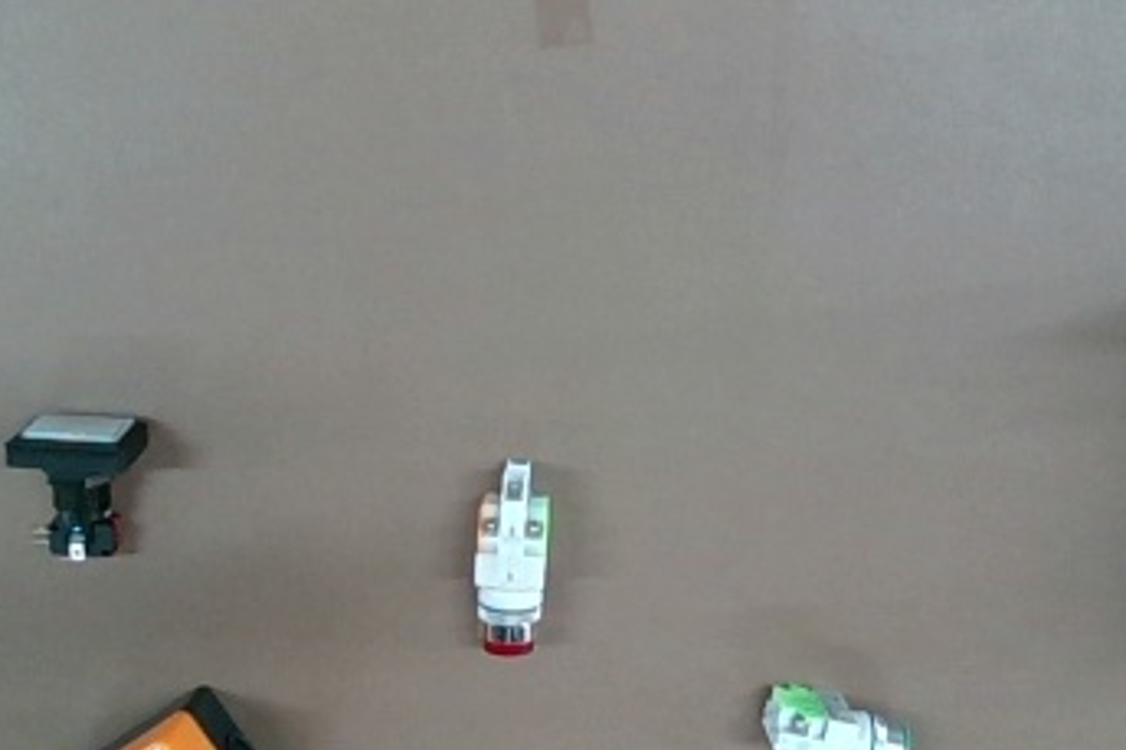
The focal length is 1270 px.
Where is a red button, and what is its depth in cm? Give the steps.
Pixel: (512, 558)
Edges: (505, 656), (516, 460)
Size in pixels = sqrt((516 - 505)^2 + (656 - 460)^2) = 196 px
Actual size ≈ 8.6 cm
Distance from the camera = focal length * actual size / size in pixels = 1270 * 8.6 / 196 = 55.7 cm
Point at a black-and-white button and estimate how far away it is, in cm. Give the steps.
Pixel: (80, 483)
Edges: (76, 414), (76, 558)
Size in pixels = 558 - 414 = 144 px
Actual size ≈ 6.4 cm
Distance from the camera = focal length * actual size / size in pixels = 1270 * 6.4 / 144 = 56.4 cm
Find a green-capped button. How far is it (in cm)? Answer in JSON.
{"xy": [833, 735], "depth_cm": 55.6}
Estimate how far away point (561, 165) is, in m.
0.561
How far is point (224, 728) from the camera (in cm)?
57.1
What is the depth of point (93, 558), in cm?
57.4
